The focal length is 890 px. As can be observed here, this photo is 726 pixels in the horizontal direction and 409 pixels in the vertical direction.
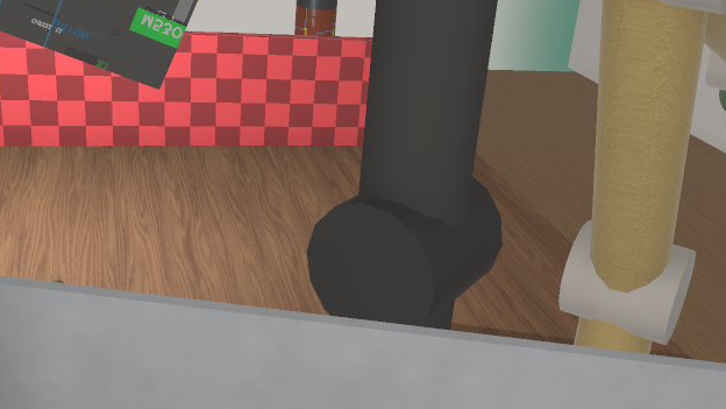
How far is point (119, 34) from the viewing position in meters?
0.715

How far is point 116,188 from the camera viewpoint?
1.063 meters

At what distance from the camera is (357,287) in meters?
0.590

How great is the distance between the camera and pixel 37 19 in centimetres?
69.4

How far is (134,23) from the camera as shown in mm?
714

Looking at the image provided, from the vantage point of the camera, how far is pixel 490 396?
0.397 m

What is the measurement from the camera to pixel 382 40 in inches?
21.61

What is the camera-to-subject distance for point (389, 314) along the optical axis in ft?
1.911
